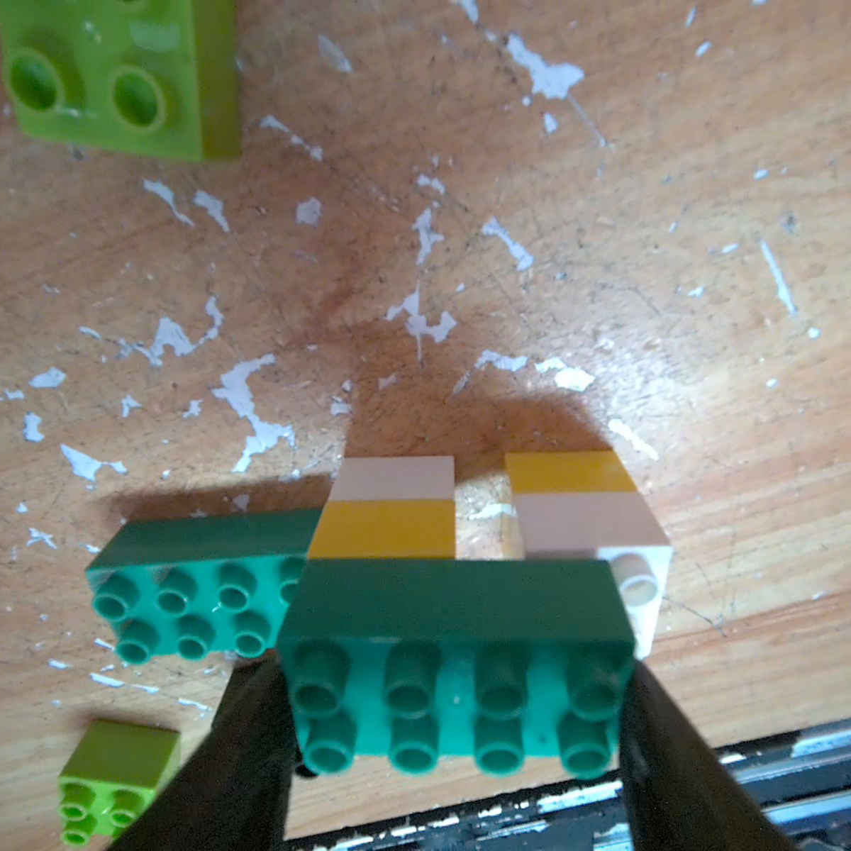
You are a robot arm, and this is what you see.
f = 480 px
Operator: If a laser dot intended for the small studded lime green brick at pixel (123, 764) fell on the long dark green body brick at pixel (440, 657), would the dot be off to the right or left of where it should be?
Robot: right
Operator: Would it be false to say the long dark green body brick at pixel (440, 657) is to the right of the small studded lime green brick at pixel (123, 764) from the camera's view?
Robot: no
